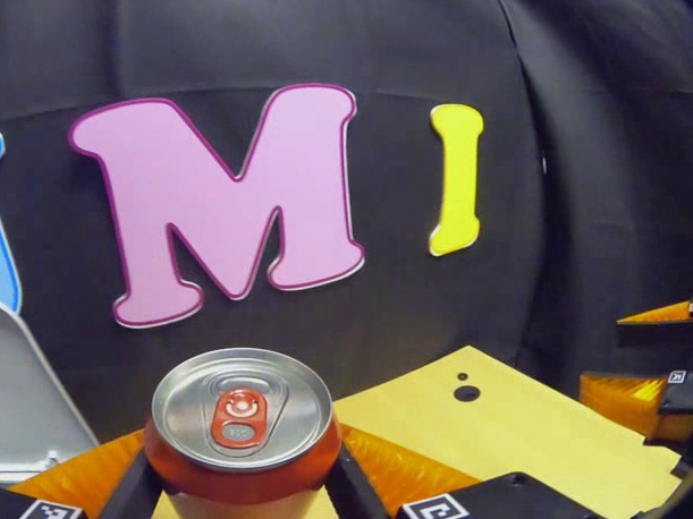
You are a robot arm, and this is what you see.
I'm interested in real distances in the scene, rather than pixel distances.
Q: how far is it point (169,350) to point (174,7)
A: 51.1 centimetres.
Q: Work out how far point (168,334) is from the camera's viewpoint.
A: 42.8 centimetres.
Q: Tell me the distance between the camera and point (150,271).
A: 38.4 centimetres.
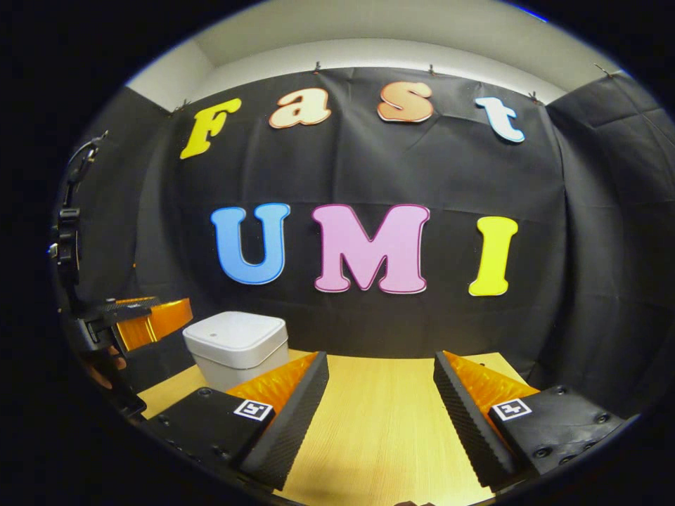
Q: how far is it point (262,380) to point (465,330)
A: 78.1 centimetres.
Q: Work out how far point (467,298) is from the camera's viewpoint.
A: 63.5 centimetres.
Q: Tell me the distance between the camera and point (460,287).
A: 63.4 centimetres.
